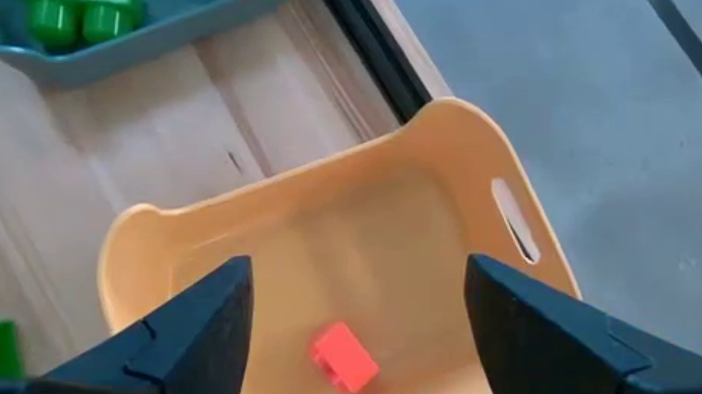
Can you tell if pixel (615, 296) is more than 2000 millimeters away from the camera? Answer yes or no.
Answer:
No.
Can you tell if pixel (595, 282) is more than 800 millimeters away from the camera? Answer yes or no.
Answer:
Yes.
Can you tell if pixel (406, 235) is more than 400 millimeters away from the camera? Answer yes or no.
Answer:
No.
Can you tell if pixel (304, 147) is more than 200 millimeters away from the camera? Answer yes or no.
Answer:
Yes.
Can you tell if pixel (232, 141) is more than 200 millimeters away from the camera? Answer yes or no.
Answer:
Yes.
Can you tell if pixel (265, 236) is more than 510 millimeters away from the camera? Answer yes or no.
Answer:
No.
